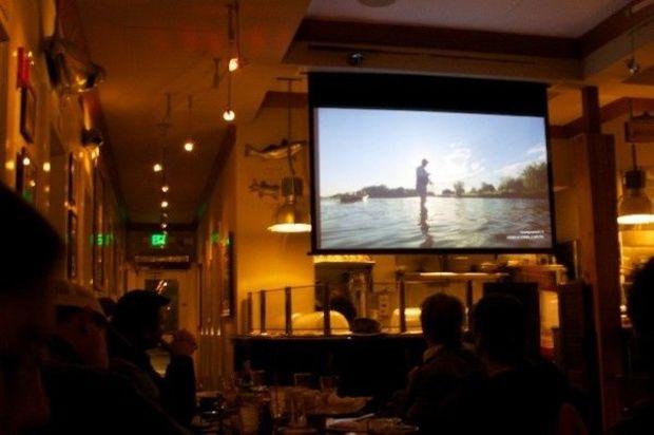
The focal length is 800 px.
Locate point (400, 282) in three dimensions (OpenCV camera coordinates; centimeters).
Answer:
(55, 49, 600)

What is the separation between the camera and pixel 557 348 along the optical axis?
685 centimetres

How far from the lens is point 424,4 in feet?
18.9

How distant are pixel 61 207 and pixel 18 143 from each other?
170cm

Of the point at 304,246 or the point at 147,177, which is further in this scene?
the point at 147,177

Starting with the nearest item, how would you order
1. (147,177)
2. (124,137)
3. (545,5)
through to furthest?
(545,5), (124,137), (147,177)

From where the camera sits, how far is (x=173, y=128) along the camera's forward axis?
778 cm

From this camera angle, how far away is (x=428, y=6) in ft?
19.0

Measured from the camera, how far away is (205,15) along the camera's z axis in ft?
16.2

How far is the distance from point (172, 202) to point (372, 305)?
703 cm

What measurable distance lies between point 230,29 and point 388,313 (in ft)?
11.3

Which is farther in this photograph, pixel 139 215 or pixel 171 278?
pixel 171 278

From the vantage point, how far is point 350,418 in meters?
3.44

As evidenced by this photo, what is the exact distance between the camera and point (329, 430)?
3.02 m

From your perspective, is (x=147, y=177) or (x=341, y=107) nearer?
(x=341, y=107)

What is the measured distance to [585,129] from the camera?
6.57 metres

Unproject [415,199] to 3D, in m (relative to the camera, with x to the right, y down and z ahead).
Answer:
(0.72, -0.15, 6.52)

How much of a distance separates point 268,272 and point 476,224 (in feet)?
6.36

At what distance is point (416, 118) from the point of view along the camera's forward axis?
6.54 metres

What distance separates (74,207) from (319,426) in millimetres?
3049

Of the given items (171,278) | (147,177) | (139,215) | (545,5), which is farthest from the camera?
(171,278)

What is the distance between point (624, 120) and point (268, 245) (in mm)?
3733

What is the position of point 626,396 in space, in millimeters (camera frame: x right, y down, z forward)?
(1962, 1173, 5262)
